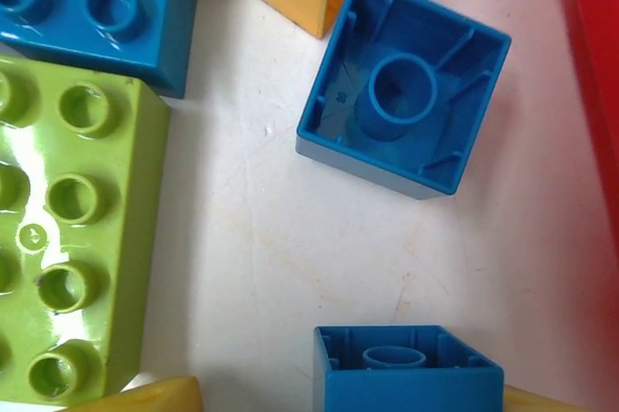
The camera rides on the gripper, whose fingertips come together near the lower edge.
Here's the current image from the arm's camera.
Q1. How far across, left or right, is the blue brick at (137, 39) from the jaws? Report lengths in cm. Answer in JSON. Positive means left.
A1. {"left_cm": 4}

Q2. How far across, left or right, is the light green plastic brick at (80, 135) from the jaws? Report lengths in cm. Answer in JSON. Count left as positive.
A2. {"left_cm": 5}

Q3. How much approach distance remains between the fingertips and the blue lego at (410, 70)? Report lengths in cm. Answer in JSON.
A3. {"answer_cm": 2}

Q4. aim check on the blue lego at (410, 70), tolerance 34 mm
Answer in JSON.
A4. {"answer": false}

